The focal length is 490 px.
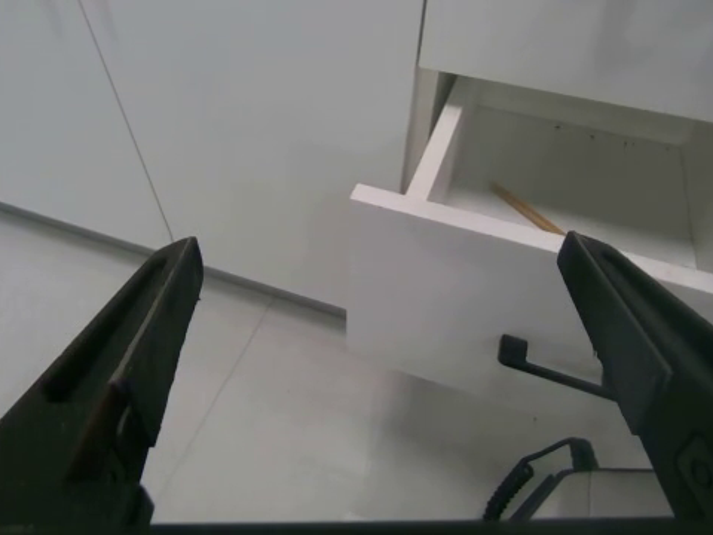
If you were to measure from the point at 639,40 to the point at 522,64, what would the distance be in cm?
8.9

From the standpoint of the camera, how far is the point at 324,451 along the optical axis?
69.6 centimetres

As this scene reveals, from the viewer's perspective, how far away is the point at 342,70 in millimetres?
469

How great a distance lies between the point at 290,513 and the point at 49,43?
662 mm

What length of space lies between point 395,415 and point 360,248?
46.4 centimetres

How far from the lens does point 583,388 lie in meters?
0.364

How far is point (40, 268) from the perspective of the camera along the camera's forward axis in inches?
35.78

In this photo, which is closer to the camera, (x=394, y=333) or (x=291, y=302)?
(x=394, y=333)

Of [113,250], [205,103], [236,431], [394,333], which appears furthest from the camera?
[113,250]

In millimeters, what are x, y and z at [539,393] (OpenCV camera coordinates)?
(162, 111, 425)

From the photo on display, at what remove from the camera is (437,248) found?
319 millimetres

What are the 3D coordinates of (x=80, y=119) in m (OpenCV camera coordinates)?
(-0.369, -0.197, 0.628)

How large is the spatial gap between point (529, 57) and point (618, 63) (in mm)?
70

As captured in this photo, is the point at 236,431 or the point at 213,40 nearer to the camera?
the point at 213,40

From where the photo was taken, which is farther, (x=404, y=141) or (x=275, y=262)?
(x=275, y=262)

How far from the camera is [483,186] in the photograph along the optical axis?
0.614 m

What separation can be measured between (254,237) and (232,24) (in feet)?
1.028

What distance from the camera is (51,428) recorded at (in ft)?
0.233

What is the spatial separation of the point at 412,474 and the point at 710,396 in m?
0.658

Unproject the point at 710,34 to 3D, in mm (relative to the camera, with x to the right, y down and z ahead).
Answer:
(266, -175, 361)

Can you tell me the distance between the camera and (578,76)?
1.351 feet

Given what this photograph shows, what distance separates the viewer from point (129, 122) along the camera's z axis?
0.606 m

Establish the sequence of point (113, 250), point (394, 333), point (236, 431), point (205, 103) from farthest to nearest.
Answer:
point (113, 250)
point (236, 431)
point (205, 103)
point (394, 333)
